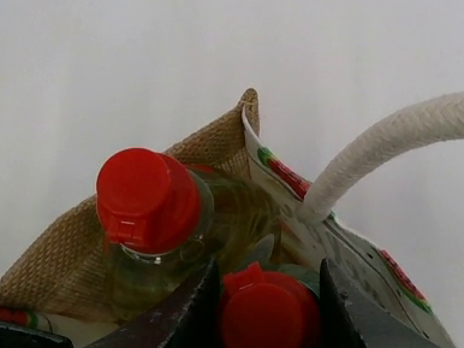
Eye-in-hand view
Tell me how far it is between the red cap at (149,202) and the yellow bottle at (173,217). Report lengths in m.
0.009 m
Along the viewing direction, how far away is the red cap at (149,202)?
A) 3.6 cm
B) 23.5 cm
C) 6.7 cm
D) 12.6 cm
D
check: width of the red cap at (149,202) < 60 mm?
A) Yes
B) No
A
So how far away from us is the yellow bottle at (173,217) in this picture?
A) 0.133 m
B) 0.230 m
A
